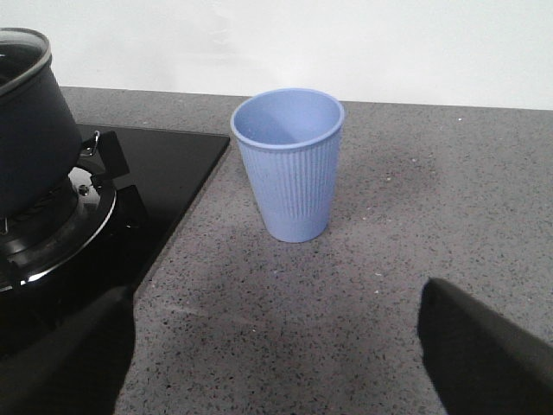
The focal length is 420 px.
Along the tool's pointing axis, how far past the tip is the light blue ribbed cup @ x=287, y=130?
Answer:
Approx. 246 millimeters
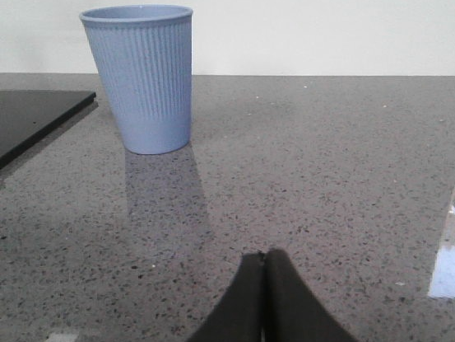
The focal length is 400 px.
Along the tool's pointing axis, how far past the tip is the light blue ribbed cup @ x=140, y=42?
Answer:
Approx. 193 millimeters
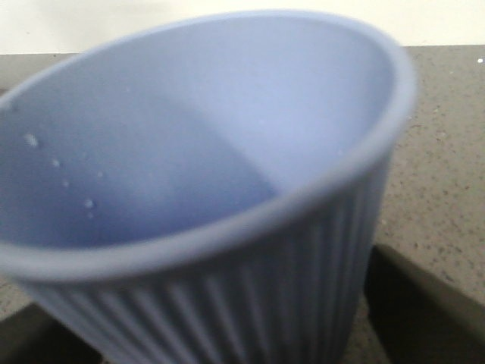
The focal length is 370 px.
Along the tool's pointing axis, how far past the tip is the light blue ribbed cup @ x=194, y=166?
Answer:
Approx. 17 millimeters
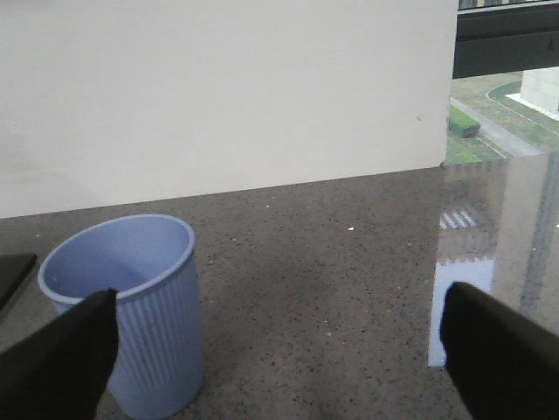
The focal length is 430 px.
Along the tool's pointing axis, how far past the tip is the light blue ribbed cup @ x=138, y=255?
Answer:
Approx. 154 millimeters
